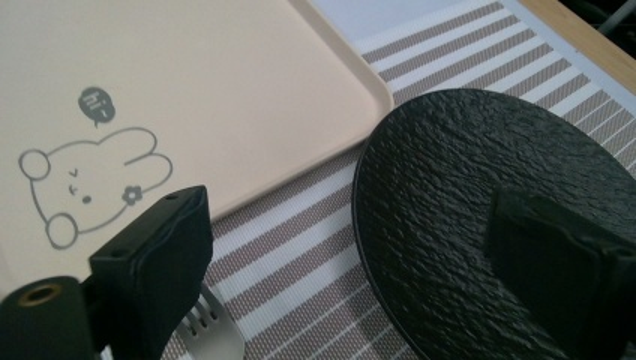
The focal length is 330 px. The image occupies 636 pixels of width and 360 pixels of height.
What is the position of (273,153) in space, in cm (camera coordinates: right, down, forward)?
(-2.9, -1.7, 21.8)

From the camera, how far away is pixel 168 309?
7.0cm

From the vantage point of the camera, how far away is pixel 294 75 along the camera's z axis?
0.253 meters

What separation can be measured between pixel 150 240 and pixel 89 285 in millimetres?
13

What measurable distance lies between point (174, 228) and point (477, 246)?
0.188 m

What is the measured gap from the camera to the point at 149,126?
8.38 inches

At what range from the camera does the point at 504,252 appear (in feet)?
0.249

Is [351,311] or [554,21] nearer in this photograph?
[351,311]

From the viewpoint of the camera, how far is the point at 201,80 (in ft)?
0.778

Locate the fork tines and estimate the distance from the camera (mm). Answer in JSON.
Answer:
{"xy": [213, 333], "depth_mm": 164}

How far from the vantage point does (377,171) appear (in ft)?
0.668

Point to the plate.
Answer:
(480, 225)

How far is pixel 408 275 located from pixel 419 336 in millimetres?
32

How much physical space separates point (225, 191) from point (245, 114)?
0.060m

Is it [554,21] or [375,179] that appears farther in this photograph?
[554,21]

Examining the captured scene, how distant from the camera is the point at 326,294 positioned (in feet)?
0.605

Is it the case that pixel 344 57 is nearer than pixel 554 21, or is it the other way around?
pixel 344 57

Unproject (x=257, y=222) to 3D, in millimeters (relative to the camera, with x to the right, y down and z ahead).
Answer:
(-36, 26, 197)

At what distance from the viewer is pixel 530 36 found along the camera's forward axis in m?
0.332
